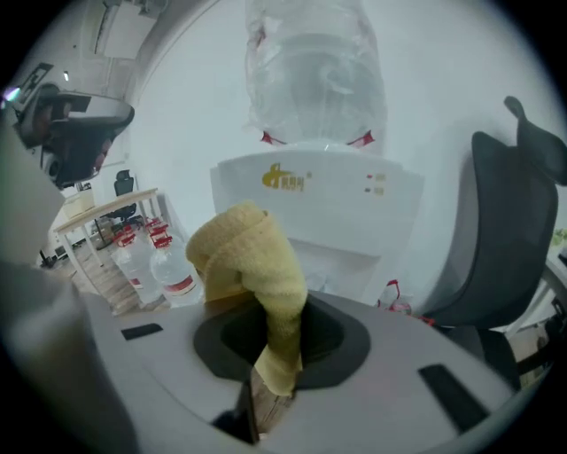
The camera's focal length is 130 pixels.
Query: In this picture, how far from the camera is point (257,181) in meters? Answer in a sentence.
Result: That's 0.16 m.
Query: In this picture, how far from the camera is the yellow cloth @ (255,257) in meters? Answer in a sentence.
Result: That's 0.07 m.
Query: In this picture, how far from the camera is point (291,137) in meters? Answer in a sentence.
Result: That's 0.20 m.
